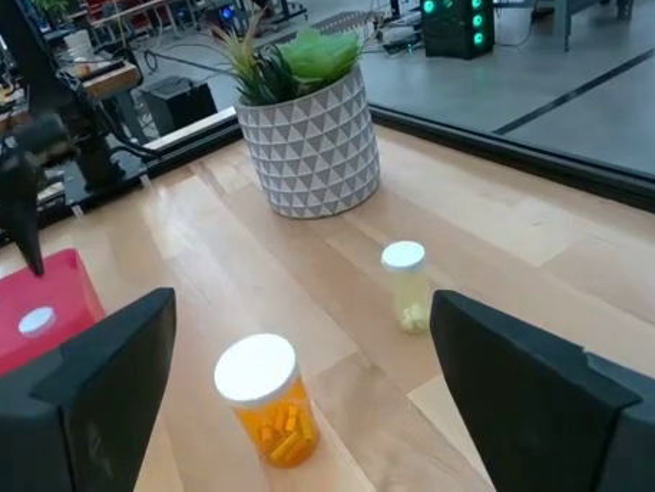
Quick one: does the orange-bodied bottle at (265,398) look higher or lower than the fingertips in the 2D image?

lower

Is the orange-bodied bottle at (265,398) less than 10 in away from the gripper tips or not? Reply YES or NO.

YES

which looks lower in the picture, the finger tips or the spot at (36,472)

the spot at (36,472)

